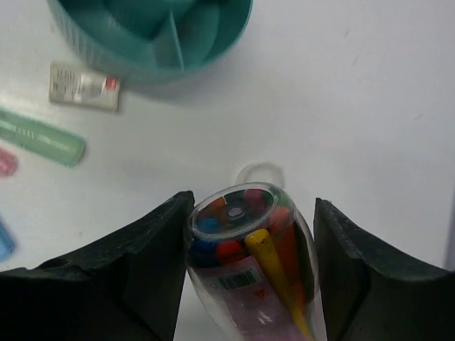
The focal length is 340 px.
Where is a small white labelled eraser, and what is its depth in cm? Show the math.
Pixel: (75, 85)
Endpoints: (81, 105), (86, 69)
Apparent size = sqrt((86 - 81)**2 + (105 - 69)**2) = 36 px
True size ~ 3.1 cm
Depth = focal length * true size / apparent size = 340 * 3.1 / 36 = 29.3 cm
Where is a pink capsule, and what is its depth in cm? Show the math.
Pixel: (1, 161)
Endpoints: (2, 149), (2, 177)
Apparent size = 177 - 149 = 28 px
True size ~ 2.2 cm
Depth = focal length * true size / apparent size = 340 * 2.2 / 28 = 26.7 cm
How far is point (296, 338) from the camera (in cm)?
12.5
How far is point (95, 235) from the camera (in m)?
0.312
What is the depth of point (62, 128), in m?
0.296
